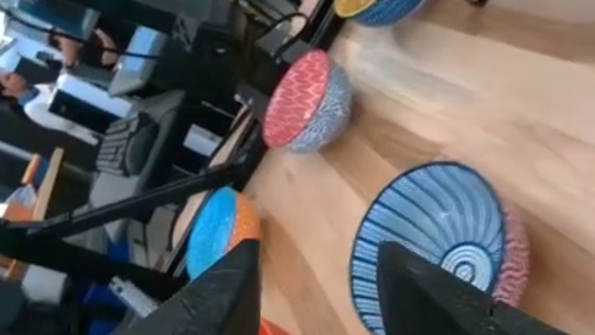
Can you tell how far the spot at pixel (x=301, y=237) is from the camera? Roughly is fine. Say it as you would aloud.
=> fifty centimetres
Determine whether the spot at pixel (x=370, y=77) or the spot at pixel (x=376, y=304) is closer to the camera.
=> the spot at pixel (x=376, y=304)
Please compute the straight-line distance between the spot at pixel (x=565, y=314) and the spot at pixel (x=79, y=3). Roughly is fine. Say it as you would aloud.
=> fifty-six centimetres
Roughly how far is the spot at pixel (x=387, y=17) from the spot at pixel (x=262, y=116) in the actual scene? Roughly is fine. Say it as you would aloud.
=> twenty-four centimetres
Tell me the distance from the viewpoint to the spot at pixel (x=387, y=17). Roughly is fine. Say it as you would aloud.
=> forty-six centimetres
